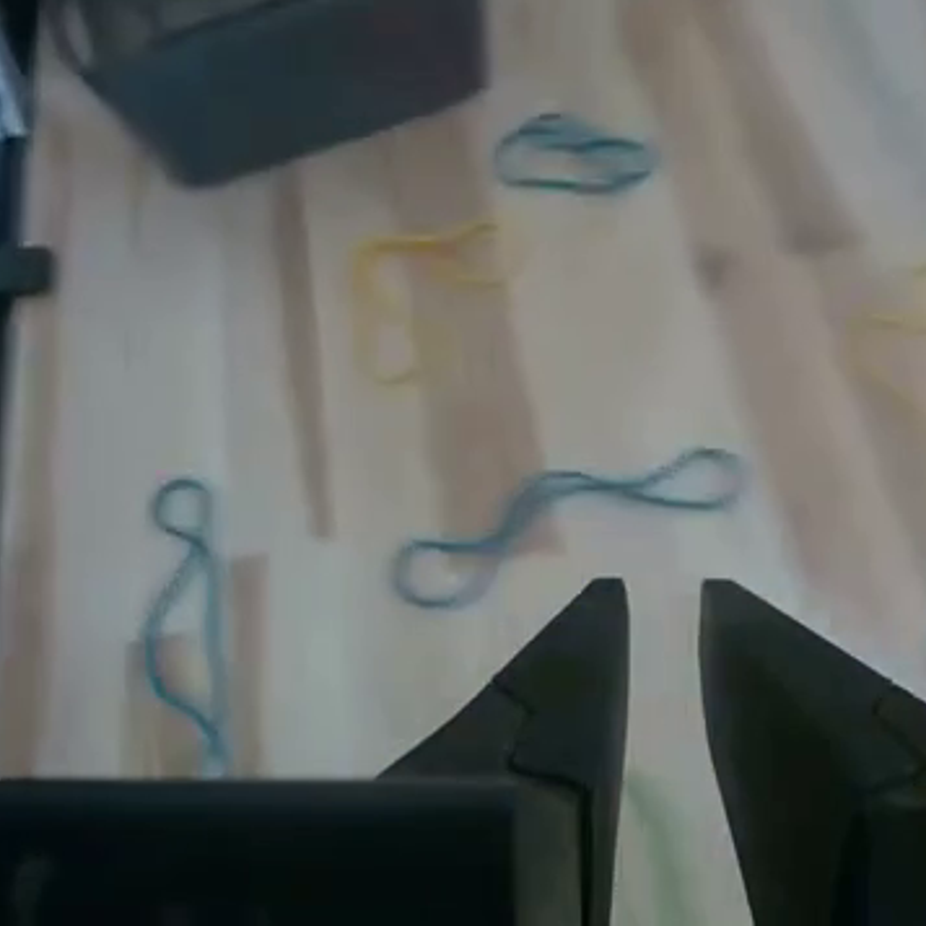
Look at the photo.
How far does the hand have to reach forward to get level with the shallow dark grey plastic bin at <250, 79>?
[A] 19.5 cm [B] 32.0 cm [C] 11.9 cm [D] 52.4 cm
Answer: [B] 32.0 cm
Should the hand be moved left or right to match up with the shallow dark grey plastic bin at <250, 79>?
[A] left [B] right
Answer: [A] left
